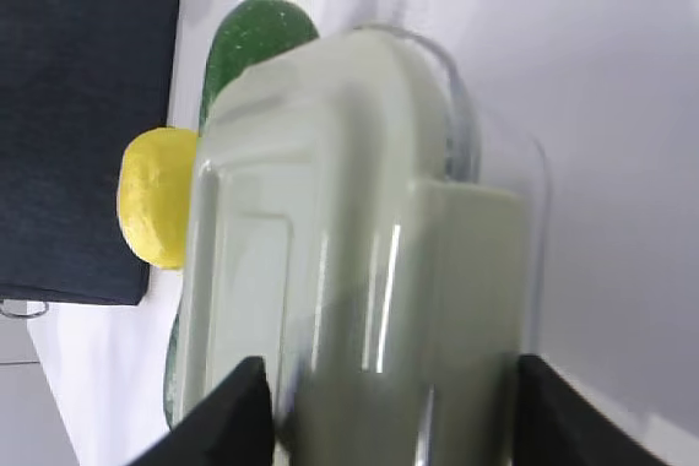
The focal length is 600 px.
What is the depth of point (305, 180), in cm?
10.4
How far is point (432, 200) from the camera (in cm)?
8.9
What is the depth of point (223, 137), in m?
0.135
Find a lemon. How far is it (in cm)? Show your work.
Position in the image: (153, 193)
Edges: (147, 261), (162, 128)
Apparent span = √((162 − 147)² + (261 − 128)²) = 134 px
True span ≈ 6.3 cm
Depth = focal length × true span ÷ apparent span = 600 × 6.3 ÷ 134 = 28.2 cm
